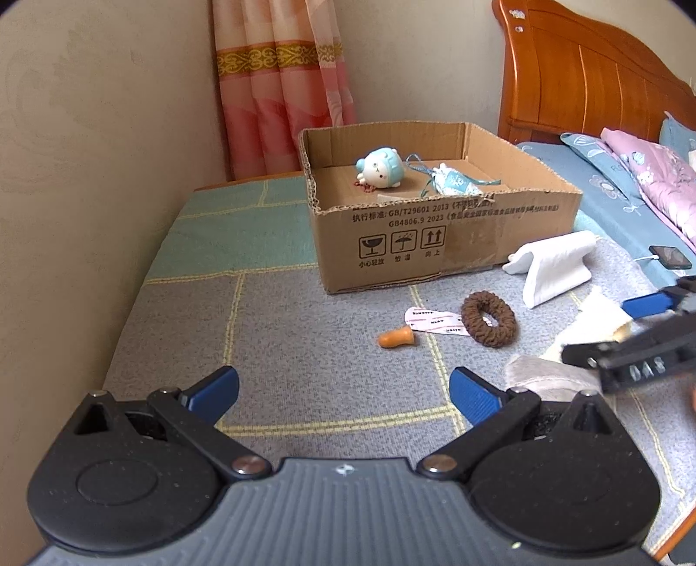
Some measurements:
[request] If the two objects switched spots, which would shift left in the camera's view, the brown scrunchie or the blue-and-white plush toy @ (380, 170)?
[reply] the brown scrunchie
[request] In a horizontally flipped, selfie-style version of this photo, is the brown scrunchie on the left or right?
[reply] left
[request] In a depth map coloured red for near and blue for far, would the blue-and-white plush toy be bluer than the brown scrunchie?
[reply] yes
